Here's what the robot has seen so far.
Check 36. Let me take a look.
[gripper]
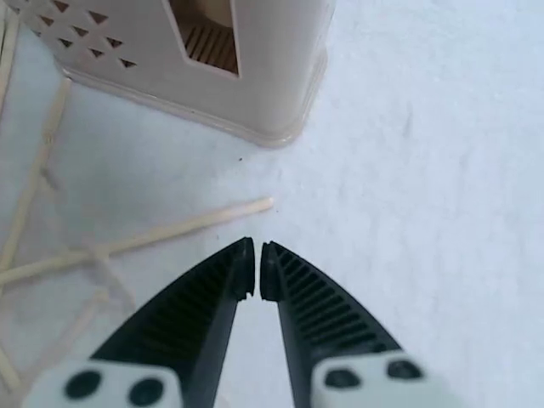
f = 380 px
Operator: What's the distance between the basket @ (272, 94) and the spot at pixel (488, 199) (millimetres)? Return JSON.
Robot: {"estimate_mm": 127}
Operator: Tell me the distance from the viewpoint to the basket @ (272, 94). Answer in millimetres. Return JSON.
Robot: {"estimate_mm": 161}
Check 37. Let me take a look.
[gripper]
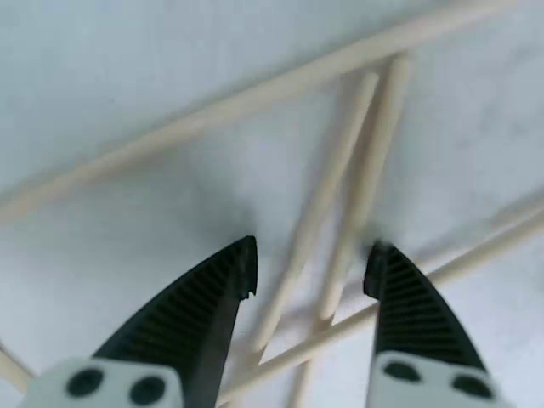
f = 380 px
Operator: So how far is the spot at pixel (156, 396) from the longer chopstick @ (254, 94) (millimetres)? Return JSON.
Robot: {"estimate_mm": 76}
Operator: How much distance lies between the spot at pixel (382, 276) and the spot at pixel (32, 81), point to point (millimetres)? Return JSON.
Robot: {"estimate_mm": 110}
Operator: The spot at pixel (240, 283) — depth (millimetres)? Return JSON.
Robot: {"estimate_mm": 113}
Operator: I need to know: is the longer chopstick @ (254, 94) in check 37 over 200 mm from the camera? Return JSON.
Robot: {"estimate": false}
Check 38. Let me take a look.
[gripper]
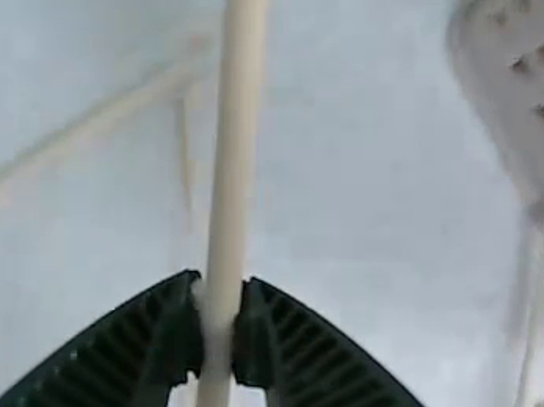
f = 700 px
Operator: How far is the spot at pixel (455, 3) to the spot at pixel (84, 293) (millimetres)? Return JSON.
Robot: {"estimate_mm": 168}
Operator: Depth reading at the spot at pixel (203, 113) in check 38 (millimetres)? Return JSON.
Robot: {"estimate_mm": 248}
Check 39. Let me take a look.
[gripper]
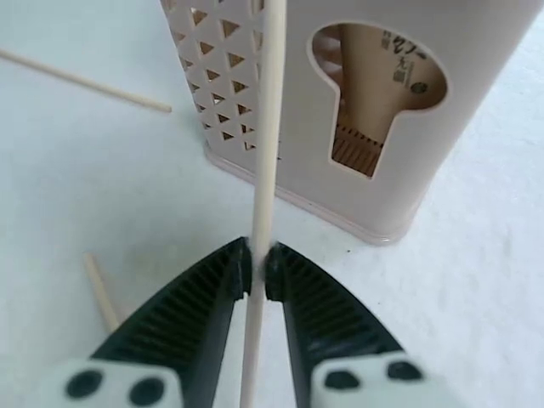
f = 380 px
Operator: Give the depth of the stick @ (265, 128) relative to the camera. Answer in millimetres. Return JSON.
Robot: {"estimate_mm": 121}
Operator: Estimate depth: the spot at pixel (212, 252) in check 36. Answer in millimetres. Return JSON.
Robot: {"estimate_mm": 193}
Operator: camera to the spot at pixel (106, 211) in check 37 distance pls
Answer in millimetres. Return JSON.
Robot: {"estimate_mm": 119}
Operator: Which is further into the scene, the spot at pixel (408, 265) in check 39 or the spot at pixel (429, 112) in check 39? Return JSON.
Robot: {"estimate": "spot at pixel (408, 265) in check 39"}
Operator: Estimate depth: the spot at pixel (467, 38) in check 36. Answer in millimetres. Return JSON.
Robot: {"estimate_mm": 226}
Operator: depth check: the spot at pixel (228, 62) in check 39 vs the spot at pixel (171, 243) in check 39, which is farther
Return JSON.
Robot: {"estimate": "spot at pixel (171, 243) in check 39"}
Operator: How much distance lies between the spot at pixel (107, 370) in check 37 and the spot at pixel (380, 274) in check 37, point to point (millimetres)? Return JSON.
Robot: {"estimate_mm": 74}
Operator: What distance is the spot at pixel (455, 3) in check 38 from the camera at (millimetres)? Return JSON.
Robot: {"estimate_mm": 259}
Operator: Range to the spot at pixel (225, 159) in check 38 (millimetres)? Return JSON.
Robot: {"estimate_mm": 125}
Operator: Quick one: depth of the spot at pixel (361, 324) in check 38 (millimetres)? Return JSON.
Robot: {"estimate_mm": 250}
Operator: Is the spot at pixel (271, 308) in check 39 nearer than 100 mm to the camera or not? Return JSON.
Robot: {"estimate": false}
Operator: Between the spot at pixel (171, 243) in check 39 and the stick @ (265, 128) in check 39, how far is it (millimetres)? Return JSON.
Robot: {"estimate_mm": 139}
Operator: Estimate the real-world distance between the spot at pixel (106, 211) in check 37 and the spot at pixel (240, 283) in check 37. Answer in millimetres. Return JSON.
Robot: {"estimate_mm": 47}
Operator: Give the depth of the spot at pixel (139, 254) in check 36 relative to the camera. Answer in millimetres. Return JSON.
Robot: {"estimate_mm": 192}
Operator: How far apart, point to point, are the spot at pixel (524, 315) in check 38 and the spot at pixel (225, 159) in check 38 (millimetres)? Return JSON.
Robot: {"estimate_mm": 171}
